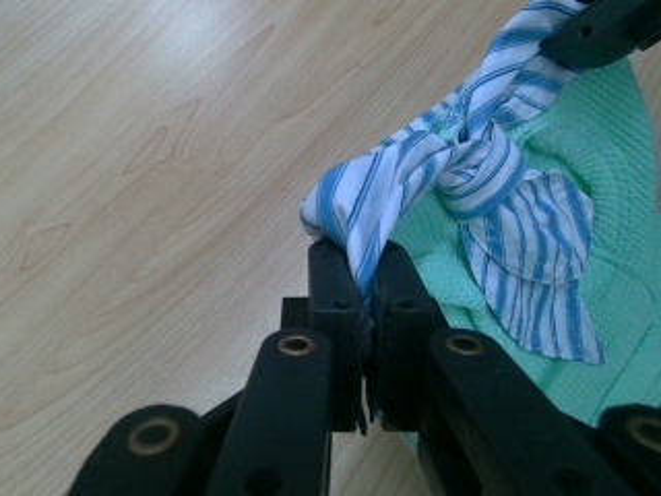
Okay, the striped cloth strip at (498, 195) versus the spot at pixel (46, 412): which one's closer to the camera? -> That's the striped cloth strip at (498, 195).
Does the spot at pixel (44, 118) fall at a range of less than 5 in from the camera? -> No
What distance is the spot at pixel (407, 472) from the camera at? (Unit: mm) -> 177 mm or so.
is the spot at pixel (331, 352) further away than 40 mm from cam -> Yes
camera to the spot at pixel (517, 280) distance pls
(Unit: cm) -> Estimated at 14.2 cm.
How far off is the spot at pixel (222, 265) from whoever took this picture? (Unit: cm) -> 21.4 cm from the camera.
